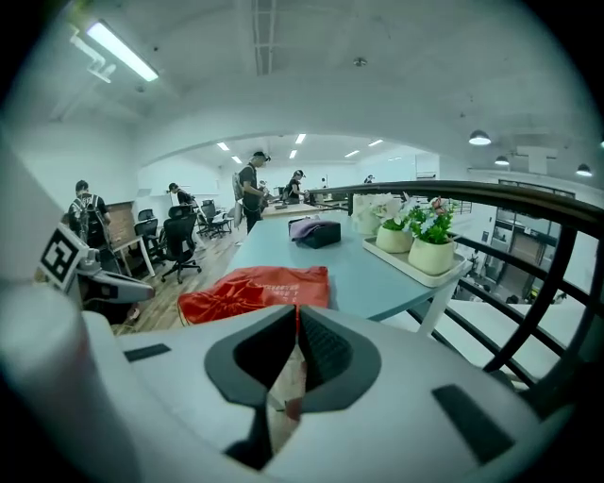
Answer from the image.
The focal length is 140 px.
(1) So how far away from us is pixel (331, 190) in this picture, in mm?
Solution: About 1632 mm.
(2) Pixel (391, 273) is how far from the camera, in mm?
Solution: About 342 mm.
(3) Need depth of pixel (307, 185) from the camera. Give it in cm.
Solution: About 525.5 cm.
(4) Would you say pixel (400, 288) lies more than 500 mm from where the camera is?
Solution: No.
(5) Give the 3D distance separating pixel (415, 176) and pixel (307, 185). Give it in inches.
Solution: About 153.6 in.
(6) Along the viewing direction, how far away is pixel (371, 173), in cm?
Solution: About 499.5 cm.
